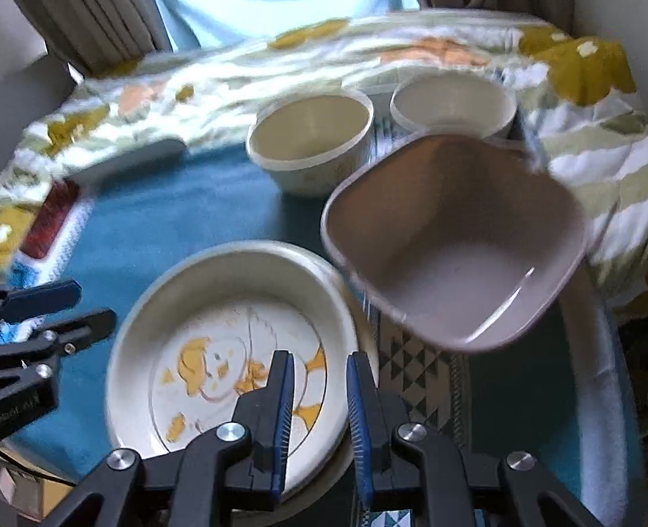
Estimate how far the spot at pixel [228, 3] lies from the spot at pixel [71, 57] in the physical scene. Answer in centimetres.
Approx. 78.2 cm.

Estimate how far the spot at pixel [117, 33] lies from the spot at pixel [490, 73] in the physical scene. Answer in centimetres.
Approx. 147.9 cm.

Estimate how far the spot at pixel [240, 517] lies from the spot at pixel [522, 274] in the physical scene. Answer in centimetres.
Approx. 23.8 cm.

